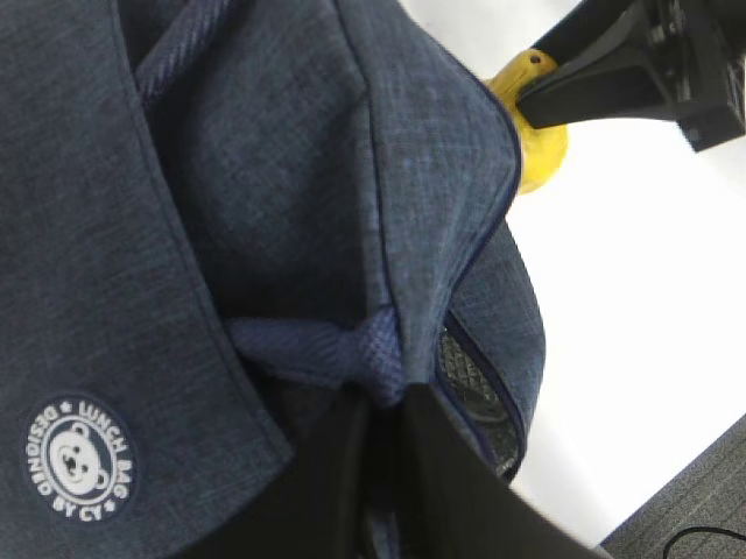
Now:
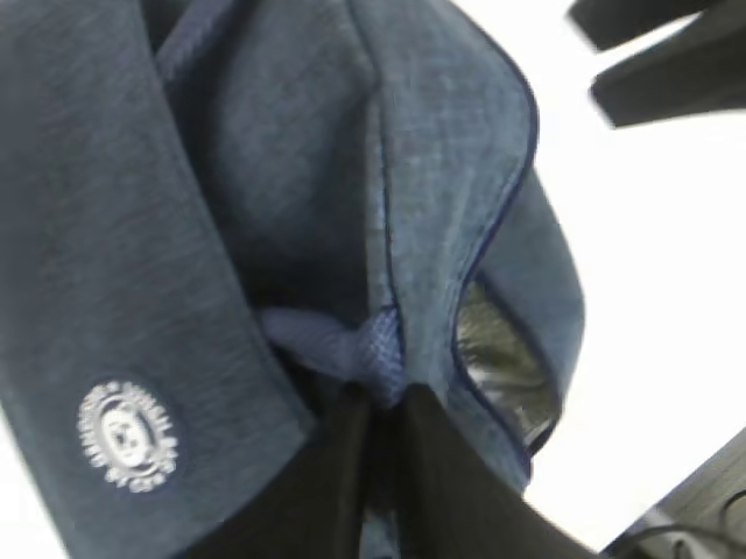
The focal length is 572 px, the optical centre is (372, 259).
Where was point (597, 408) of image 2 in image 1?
[557, 434]
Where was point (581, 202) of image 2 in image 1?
[545, 231]
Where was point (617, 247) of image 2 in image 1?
[579, 276]
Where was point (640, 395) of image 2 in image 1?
[599, 422]
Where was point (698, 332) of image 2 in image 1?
[656, 361]
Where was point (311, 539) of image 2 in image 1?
on the gripper
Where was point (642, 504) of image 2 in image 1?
[600, 531]
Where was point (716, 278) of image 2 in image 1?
[673, 309]
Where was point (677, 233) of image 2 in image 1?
[637, 264]
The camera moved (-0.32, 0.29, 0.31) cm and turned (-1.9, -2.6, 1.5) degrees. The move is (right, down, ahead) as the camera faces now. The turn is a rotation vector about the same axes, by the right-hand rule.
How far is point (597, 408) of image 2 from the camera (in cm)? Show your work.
Match in image 1: (557, 434)
Lens distortion: small
Without the rotation = (557, 434) rotated by (1.9, 2.6, -1.5) degrees = (589, 411)
Parallax in x = 589 − 597 = -8 px, too small to triangulate
Estimated depth ≈ 34.3 cm
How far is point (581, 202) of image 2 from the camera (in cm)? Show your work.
Match in image 1: (545, 231)
Lens distortion: small
Without the rotation = (545, 231) rotated by (1.9, 2.6, -1.5) degrees = (573, 206)
Parallax in x = 573 − 581 = -8 px, too small to triangulate
Estimated depth ≈ 36.8 cm
